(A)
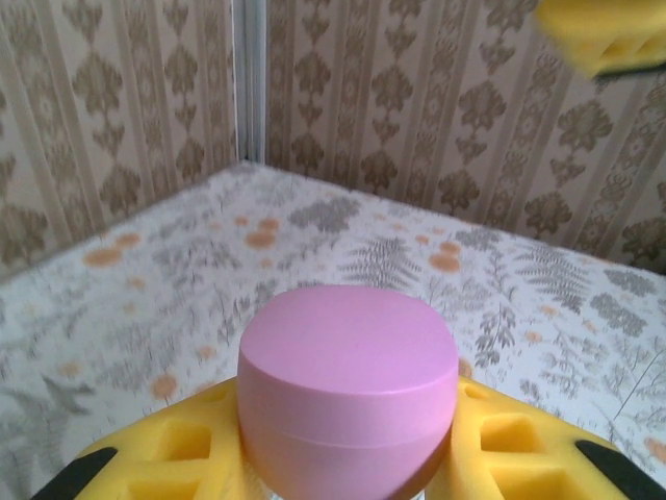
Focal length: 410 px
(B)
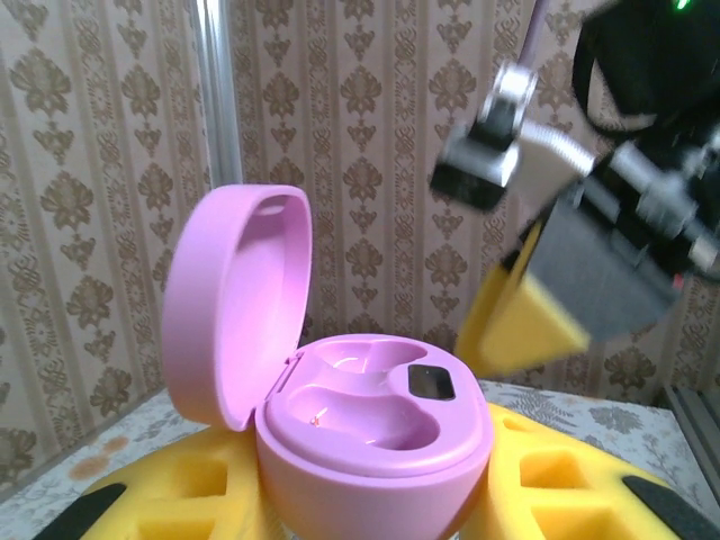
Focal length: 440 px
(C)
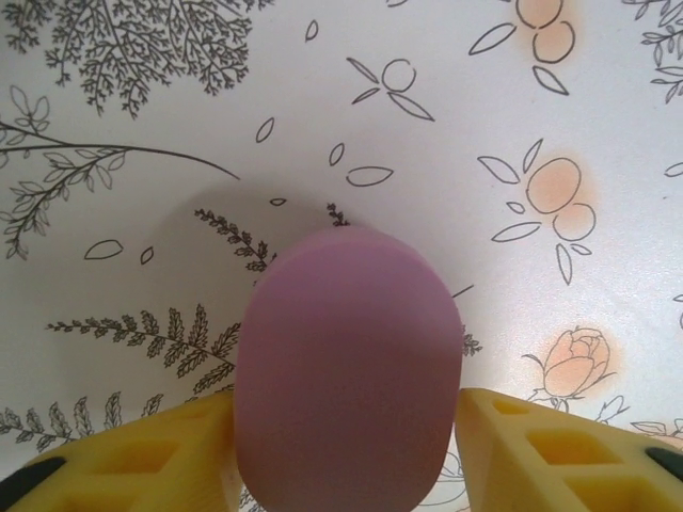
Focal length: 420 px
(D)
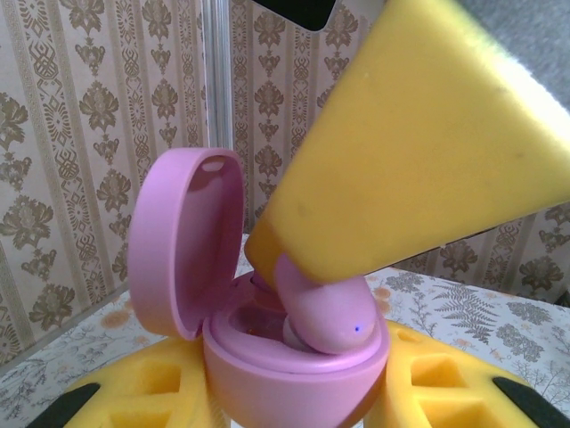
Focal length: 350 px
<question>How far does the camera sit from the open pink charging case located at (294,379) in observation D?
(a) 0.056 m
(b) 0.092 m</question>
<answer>a</answer>
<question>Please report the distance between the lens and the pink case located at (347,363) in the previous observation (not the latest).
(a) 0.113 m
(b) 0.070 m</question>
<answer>b</answer>
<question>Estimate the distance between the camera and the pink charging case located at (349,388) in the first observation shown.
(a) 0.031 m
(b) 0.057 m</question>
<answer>b</answer>
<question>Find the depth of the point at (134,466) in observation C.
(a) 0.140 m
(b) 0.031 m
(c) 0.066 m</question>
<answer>c</answer>
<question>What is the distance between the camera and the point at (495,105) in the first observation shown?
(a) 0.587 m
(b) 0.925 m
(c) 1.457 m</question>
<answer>a</answer>
